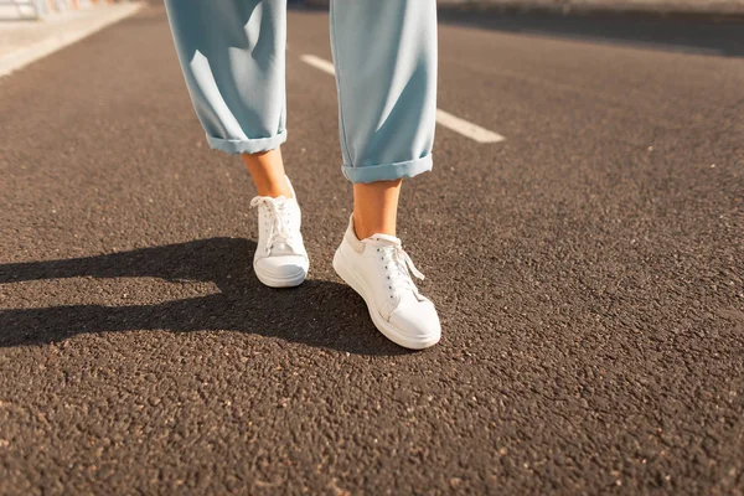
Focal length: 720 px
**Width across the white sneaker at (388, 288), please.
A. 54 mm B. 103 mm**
B. 103 mm

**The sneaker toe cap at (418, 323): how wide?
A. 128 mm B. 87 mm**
B. 87 mm

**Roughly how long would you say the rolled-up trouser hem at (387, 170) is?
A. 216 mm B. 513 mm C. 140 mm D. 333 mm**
C. 140 mm

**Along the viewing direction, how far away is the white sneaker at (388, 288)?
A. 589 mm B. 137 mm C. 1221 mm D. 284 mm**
C. 1221 mm

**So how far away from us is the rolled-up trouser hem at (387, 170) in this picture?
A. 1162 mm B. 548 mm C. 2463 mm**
A. 1162 mm

